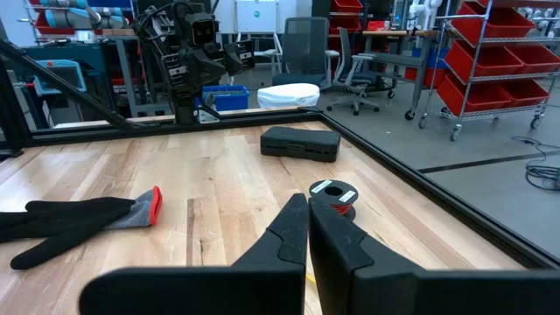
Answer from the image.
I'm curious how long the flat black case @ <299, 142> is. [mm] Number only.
161
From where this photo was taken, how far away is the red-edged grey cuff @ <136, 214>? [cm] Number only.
37.6
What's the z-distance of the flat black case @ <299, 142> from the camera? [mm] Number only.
561
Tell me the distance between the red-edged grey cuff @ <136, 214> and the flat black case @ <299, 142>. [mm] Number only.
314
